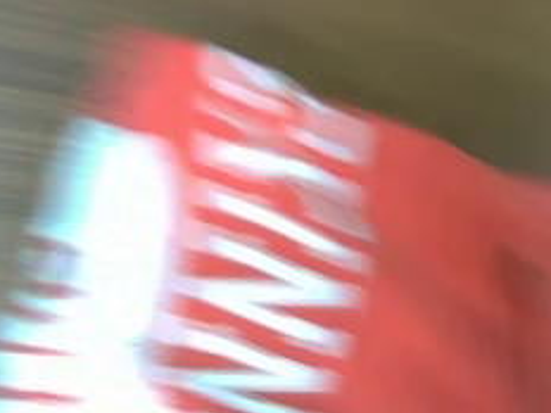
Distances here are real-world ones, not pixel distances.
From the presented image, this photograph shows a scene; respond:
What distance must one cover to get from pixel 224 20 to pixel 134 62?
1.41 inches

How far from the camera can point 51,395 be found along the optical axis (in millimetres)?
248

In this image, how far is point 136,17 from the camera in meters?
0.29

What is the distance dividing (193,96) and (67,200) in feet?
0.21

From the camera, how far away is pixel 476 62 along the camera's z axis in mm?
307

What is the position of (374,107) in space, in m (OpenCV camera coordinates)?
(0.038, -0.037, 0.297)

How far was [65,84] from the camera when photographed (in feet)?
0.92

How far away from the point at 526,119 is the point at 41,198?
0.598ft

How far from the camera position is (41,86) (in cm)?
28.0

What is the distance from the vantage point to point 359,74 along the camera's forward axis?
29.8 centimetres

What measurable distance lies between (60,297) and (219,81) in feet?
0.28

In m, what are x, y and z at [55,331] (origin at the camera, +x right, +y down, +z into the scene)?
(-0.067, 0.039, 0.257)

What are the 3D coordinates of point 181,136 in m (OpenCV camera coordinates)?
(-0.026, -0.020, 0.238)

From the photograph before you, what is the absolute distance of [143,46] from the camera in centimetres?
28.7

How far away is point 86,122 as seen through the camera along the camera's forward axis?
280 mm

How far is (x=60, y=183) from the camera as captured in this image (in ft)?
0.90
